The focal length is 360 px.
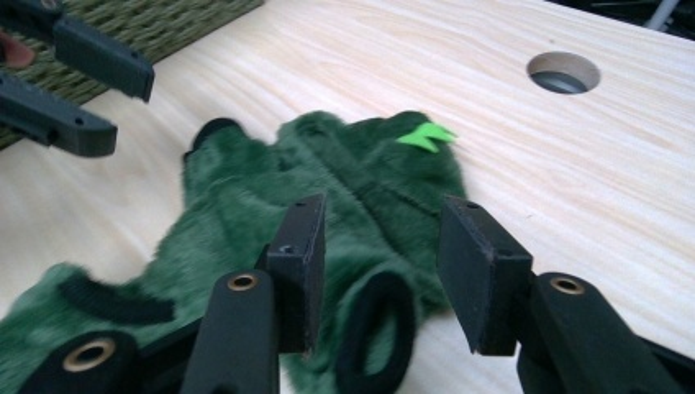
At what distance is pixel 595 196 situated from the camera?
20.3 centimetres

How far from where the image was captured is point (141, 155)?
262mm

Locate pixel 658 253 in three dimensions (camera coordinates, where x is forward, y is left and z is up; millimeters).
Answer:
(181, -159, -29)

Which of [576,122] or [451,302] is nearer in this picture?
[451,302]

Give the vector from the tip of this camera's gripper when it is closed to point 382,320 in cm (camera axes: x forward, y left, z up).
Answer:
(2.3, -0.5, -4.1)

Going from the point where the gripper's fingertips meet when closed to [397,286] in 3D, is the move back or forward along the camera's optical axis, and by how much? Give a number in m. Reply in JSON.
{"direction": "forward", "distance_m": 0.024}

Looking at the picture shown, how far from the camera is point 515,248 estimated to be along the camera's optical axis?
7.1 cm

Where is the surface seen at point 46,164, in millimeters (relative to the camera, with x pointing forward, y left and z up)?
(268, 228, 24)

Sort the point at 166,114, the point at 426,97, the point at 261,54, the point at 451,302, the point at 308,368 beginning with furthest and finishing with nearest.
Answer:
1. the point at 261,54
2. the point at 166,114
3. the point at 426,97
4. the point at 308,368
5. the point at 451,302

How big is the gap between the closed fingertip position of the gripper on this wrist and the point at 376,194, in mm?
71

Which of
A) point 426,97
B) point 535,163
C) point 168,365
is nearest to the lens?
point 168,365

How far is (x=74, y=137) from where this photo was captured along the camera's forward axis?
5.47 inches

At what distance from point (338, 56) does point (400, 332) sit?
0.240 metres

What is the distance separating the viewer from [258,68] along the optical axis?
306mm

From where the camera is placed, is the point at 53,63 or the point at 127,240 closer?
the point at 127,240

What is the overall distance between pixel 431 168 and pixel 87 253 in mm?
214

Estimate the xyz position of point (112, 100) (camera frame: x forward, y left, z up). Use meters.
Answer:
(0.304, 0.201, 0.082)

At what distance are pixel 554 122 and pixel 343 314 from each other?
0.659 feet

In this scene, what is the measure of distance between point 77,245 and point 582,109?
343 millimetres

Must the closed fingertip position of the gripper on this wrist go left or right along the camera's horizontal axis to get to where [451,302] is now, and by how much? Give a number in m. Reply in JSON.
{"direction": "right", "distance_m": 0.017}

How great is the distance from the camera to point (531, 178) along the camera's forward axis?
0.215 metres

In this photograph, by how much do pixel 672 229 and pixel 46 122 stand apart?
29.4cm

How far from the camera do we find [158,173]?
250 millimetres

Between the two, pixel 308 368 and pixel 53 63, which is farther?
pixel 53 63

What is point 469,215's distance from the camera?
86mm

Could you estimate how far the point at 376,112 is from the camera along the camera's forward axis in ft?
0.852

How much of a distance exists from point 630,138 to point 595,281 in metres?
0.106
